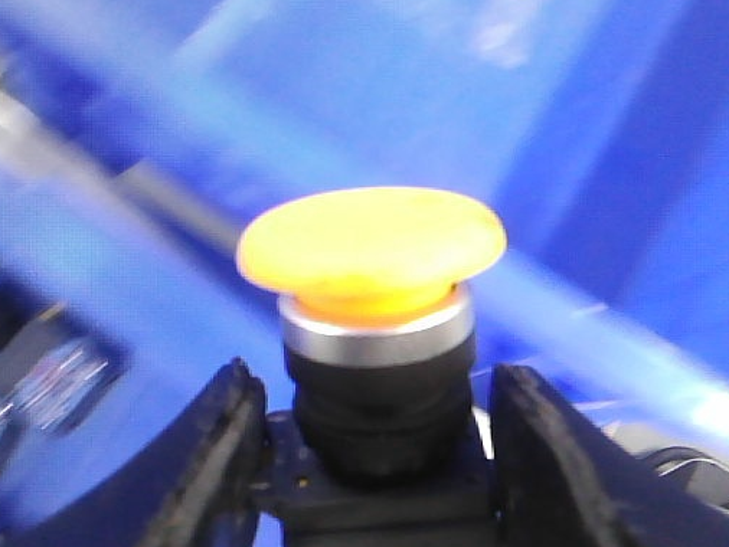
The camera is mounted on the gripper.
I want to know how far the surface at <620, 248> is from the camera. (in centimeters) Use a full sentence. The distance from the camera to the surface at <620, 248> is 35.5cm.
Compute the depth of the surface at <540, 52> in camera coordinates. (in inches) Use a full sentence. The distance between the lens and the surface at <540, 52> is 15.1in.
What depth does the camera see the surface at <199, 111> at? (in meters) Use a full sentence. Relative to the camera, the surface at <199, 111> sits at a depth of 0.182m.
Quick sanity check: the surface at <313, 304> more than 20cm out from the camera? No
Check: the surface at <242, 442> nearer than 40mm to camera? No
